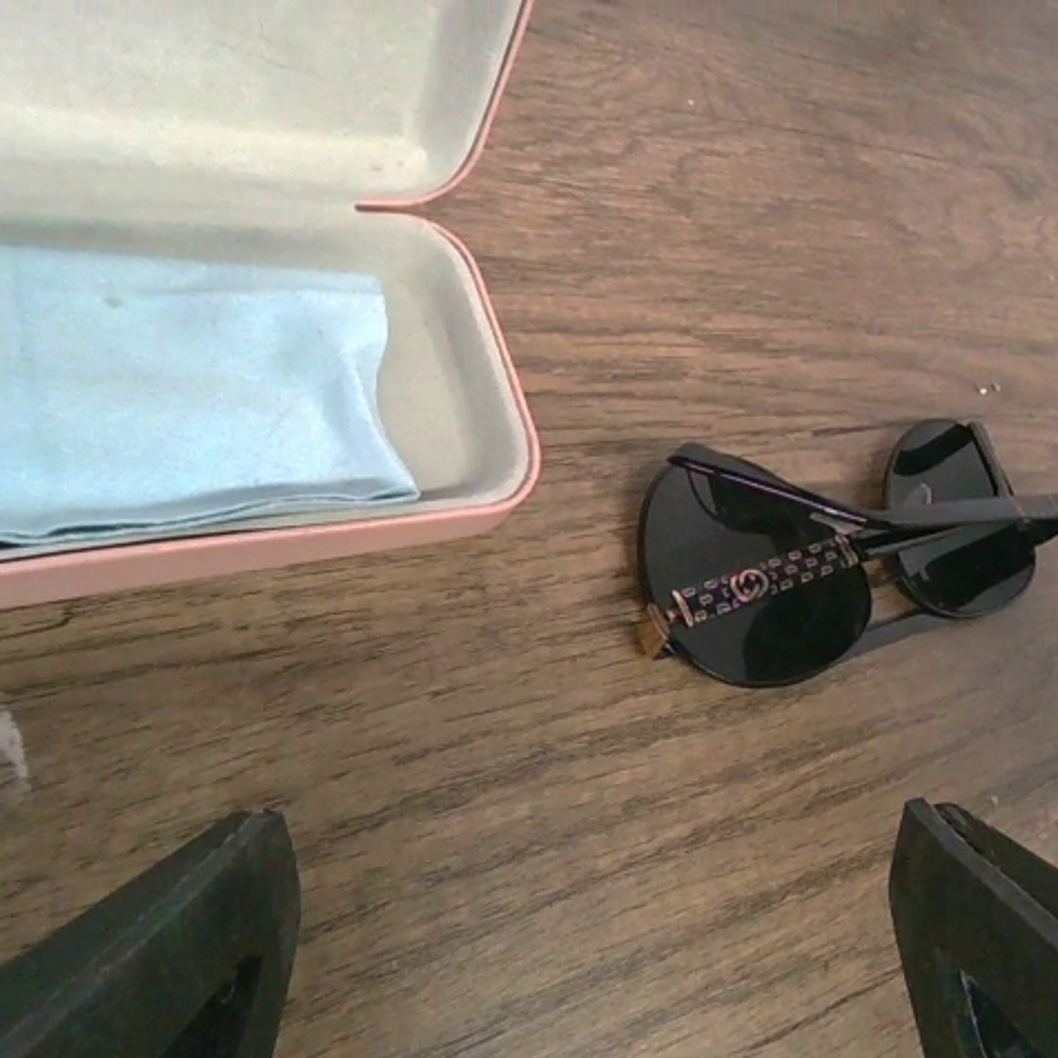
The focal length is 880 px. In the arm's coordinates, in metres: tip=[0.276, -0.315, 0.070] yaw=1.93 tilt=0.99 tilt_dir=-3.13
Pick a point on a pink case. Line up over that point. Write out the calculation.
Pink case: pixel (143, 128)
Going straight down, the gripper lands at: (426, 903)
Gap right in the image ≈ -0.069 m
Gap up in the image ≈ 0.123 m
Image right, in the arm's axes = (cos(yaw), sin(yaw)) = (cos(1.93), sin(1.93)) = (-0.352, 0.936)
Image up, in the arm's axes = (-sin(yaw), cos(yaw)) = (-0.936, -0.352)
Move = gap right × image right + gap up × image up = -0.069 × (-0.352, 0.936) + 0.123 × (-0.936, -0.352) = (-0.091, -0.108) m
Target = tip + move = (0.276, -0.315) + (-0.091, -0.108) = (0.185, -0.423) m
Distance to move = √((-0.091)² + (-0.108)²) = 0.141 m
Lined up before the move (within 0.02 m)? 0.141 ≥ 0.02, so no
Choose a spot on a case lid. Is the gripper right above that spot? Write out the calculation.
Case lid: pixel (228, 101)
Going straight down, the gripper lands at: (426, 903)
Gap right in the image ≈ -0.057 m
Gap up in the image ≈ 0.130 m
Image right, in the arm's axes = (cos(yaw), sin(yaw)) = (cos(1.93), sin(1.93)) = (-0.352, 0.936)
Image up, in the arm's axes = (-sin(yaw), cos(yaw)) = (-0.936, -0.352)
Move = gap right × image right + gap up × image up = -0.057 × (-0.352, 0.936) + 0.130 × (-0.936, -0.352) = (-0.102, -0.099) m
Target = tip + move = (0.276, -0.315) + (-0.102, -0.099) = (0.174, -0.414) m
Distance to move = √((-0.102)² + (-0.099)²) = 0.142 m
Lined up (within 0.02 m)? 0.142 ≥ 0.02, so no
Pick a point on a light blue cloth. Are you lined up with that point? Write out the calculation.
Light blue cloth: pixel (70, 399)
Going straight down, the gripper lands at: (426, 903)
Gap right in the image ≈ -0.069 m
Gap up in the image ≈ 0.072 m
Image right, in the arm's axes = (cos(yaw), sin(yaw)) = (cos(1.93), sin(1.93)) = (-0.352, 0.936)
Image up, in the arm's axes = (-sin(yaw), cos(yaw)) = (-0.936, -0.352)
Move = gap right × image right + gap up × image up = -0.069 × (-0.352, 0.936) + 0.072 × (-0.936, -0.352) = (-0.043, -0.090) m
Target = tip + move = (0.276, -0.315) + (-0.043, -0.090) = (0.233, -0.405) m
Distance to move = √((-0.043)² + (-0.090)²) = 0.100 m
Lined up (within 0.02 m)? 0.100 ≥ 0.02, so no
